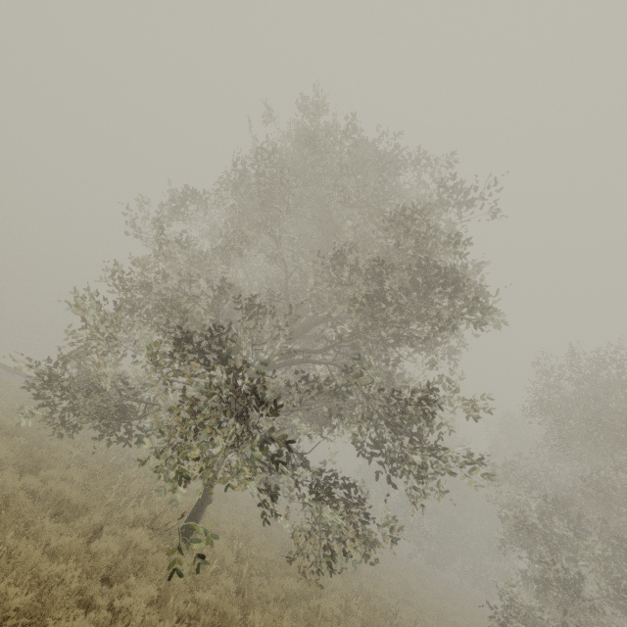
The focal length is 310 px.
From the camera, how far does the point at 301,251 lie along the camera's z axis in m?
13.5

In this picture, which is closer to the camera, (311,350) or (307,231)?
(311,350)

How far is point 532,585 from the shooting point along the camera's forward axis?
15.4 meters

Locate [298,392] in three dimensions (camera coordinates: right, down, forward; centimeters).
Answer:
(-39, 202, 805)

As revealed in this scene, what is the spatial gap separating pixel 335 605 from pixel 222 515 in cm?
577

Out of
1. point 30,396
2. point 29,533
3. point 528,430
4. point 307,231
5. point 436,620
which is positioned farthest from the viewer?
point 528,430

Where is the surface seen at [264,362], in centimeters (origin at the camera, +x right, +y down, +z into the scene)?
(-106, 106, 673)

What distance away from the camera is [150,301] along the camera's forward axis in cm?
980

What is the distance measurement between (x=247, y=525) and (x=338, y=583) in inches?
160

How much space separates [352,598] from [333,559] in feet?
12.8

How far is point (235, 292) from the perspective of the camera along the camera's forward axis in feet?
40.1

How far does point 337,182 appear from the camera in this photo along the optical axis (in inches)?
396

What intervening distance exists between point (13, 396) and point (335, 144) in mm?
19938

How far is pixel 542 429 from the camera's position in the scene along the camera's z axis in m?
31.1

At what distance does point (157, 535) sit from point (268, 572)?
12.8ft

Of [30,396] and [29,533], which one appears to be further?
[30,396]

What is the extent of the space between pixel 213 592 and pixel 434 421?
6.19m

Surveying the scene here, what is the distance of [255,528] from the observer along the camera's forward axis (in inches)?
543

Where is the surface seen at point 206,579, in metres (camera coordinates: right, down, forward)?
(-2.33, 5.78, 6.82)

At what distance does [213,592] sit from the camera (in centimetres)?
671

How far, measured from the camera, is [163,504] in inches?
409

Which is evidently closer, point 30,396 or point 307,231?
point 307,231

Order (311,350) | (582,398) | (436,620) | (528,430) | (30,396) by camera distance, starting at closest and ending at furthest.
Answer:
(311,350)
(436,620)
(582,398)
(30,396)
(528,430)
